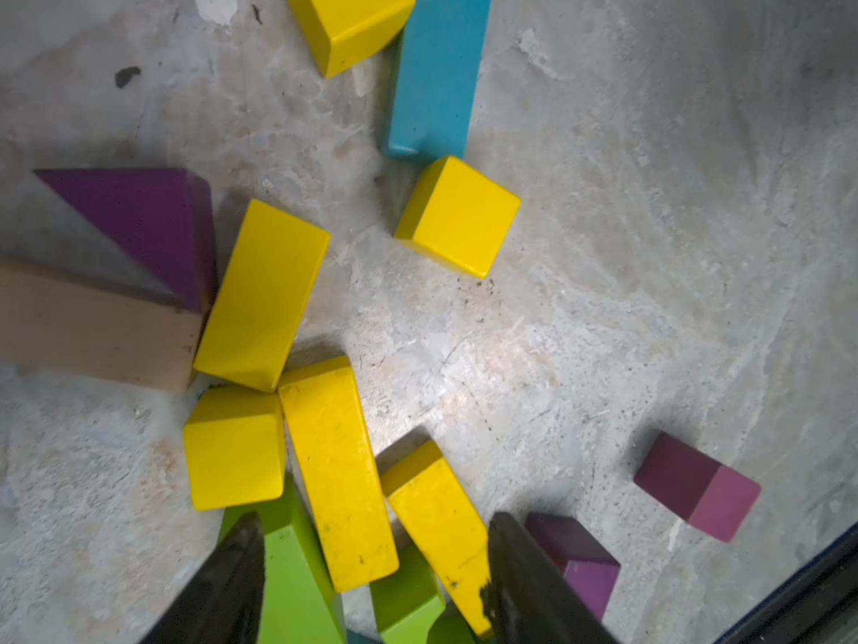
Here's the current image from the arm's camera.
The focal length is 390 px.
Input: Looking from the camera, on which side of the tan bar @ 40,314 would you fail to find the yellow cube @ 233,448, left or right?
Output: Left
Input: If the screen darkens row by row starting at the bottom, which of the tan bar @ 40,314 or the yellow cube @ 233,448 goes dark first?
Output: The yellow cube
Input: If I drag the yellow cube @ 233,448 straight away from the tan bar @ 40,314, which way does it move in the image, left or right?
Output: Right
